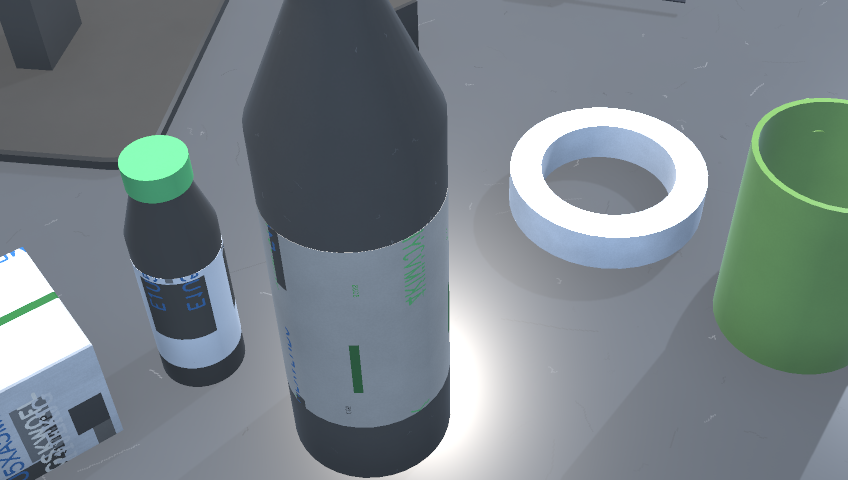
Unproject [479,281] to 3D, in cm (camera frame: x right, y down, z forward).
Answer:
(3.0, 2.3, 60.1)

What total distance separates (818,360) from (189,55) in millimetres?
440

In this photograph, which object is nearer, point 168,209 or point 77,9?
point 168,209

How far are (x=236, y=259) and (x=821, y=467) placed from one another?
1.054ft

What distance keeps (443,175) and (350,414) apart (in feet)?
0.409

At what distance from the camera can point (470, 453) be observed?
52.3cm

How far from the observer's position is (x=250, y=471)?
51.9 cm

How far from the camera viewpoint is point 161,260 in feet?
1.607

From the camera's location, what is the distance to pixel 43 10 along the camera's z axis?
0.710 m

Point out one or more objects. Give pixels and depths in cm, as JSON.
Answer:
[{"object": "bottle", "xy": [180, 263], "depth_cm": 49.3}]

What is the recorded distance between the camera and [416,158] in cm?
39.1

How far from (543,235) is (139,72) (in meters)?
0.298

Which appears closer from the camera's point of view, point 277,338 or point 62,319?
point 62,319

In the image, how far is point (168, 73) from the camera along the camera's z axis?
724mm

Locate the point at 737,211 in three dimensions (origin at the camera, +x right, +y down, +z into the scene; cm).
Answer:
(15.0, -1.4, 53.1)

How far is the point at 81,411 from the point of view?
0.511m

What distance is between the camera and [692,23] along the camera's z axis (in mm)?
768

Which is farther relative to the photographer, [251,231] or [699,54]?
[699,54]
